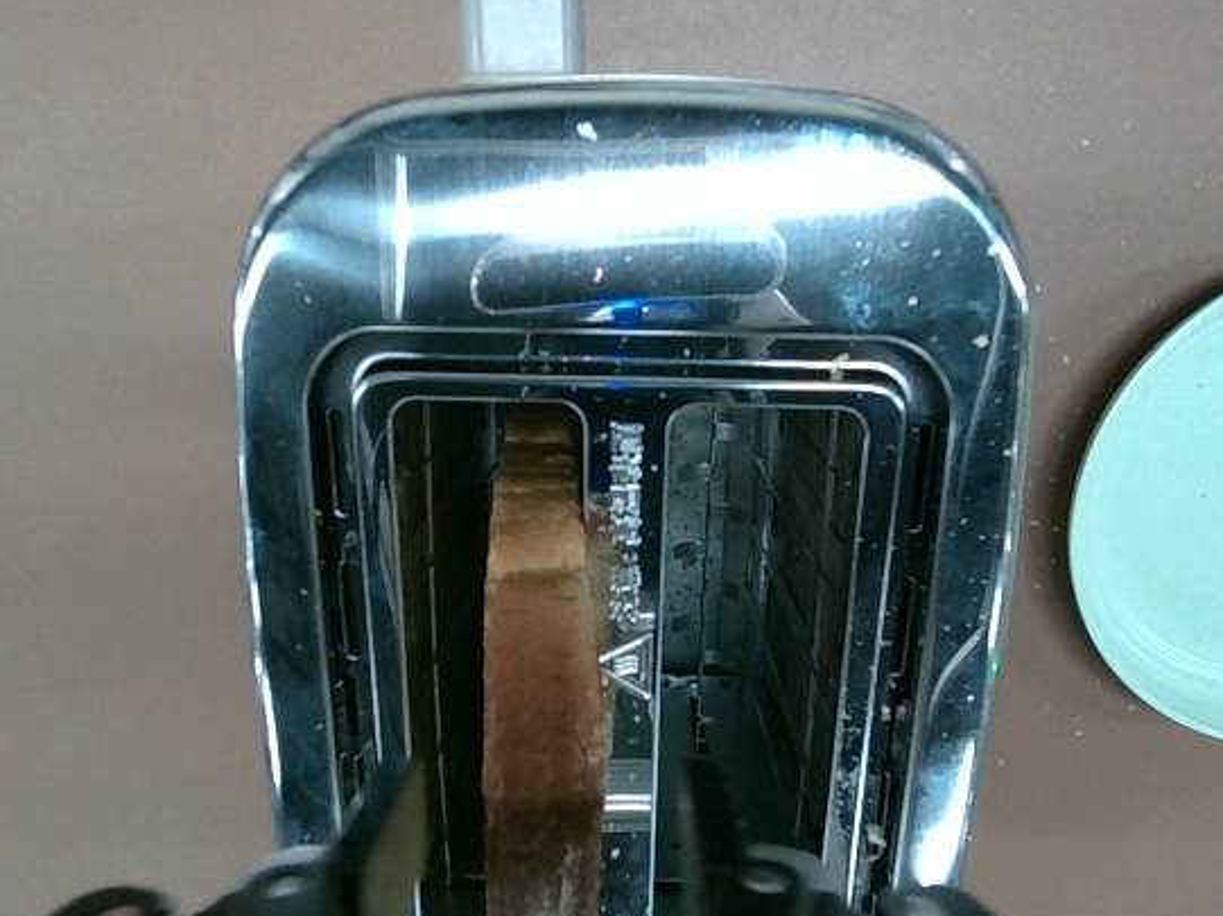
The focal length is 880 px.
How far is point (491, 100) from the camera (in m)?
0.149
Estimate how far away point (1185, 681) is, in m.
0.356
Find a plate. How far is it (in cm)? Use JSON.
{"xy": [1197, 496], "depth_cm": 34.1}
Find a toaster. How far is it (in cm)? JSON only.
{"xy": [760, 290], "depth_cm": 15.2}
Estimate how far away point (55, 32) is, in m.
0.316
